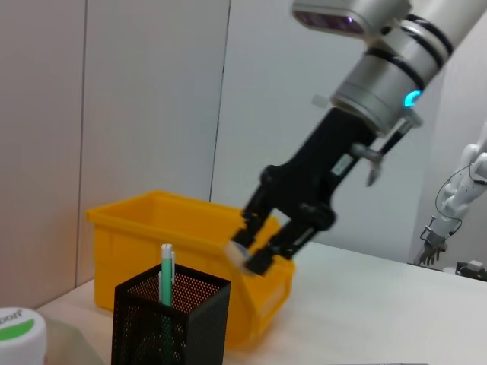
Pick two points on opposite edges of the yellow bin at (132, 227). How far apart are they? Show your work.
Actual size ≈ 24.2 cm
Opposite edges: (94, 234), (287, 296)
Apparent size = √((287 − 94)² + (296 − 234)²) = 203 px
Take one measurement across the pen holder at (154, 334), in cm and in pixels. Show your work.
Actual size ≈ 9.6 cm
Opposite edges: (114, 313), (226, 318)
Apparent size = √((226 − 114)² + (318 − 313)²) = 112 px
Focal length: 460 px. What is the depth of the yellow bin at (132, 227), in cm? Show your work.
Depth = focal length × actual size / apparent size = 460 × 24.2 / 203 = 54.8 cm
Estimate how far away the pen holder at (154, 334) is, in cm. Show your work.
Depth = focal length × actual size / apparent size = 460 × 9.6 / 112 = 39.4 cm
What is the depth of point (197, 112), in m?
0.846
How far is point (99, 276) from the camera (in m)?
0.545
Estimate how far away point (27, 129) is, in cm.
47.9
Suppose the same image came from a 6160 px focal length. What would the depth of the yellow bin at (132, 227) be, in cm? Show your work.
Depth = focal length × actual size / apparent size = 6160 × 24.2 / 203 = 734.3 cm
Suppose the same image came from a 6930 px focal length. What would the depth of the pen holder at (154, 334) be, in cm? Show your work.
Depth = focal length × actual size / apparent size = 6930 × 9.6 / 112 = 594.0 cm
